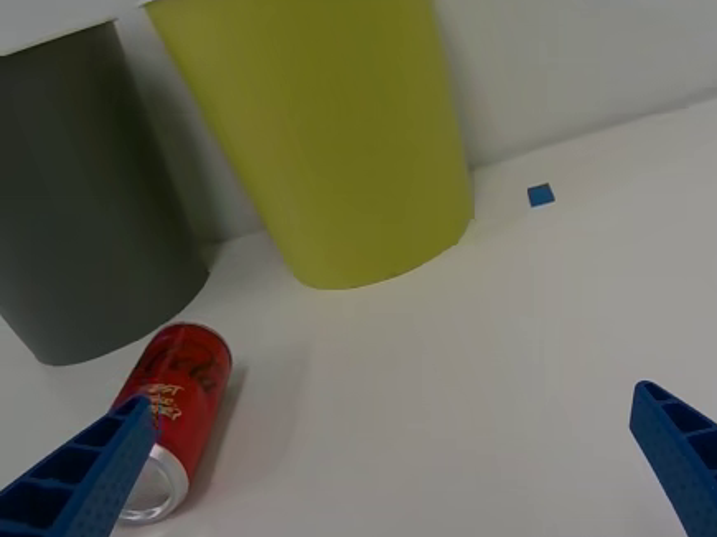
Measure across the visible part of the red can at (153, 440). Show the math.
True span ≈ 11.2 cm
Edges: (121, 522), (200, 325)
Apparent span = √((200 - 121)² + (522 - 325)²) = 212 px
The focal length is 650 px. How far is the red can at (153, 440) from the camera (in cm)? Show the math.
Depth = focal length · true span / apparent span = 650 · 11.2 / 212 = 34.3 cm
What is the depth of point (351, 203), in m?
0.442
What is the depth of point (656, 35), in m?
0.564
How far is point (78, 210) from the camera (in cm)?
47.0
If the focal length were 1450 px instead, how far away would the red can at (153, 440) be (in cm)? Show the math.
Depth = focal length · true span / apparent span = 1450 · 11.2 / 212 = 76.6 cm
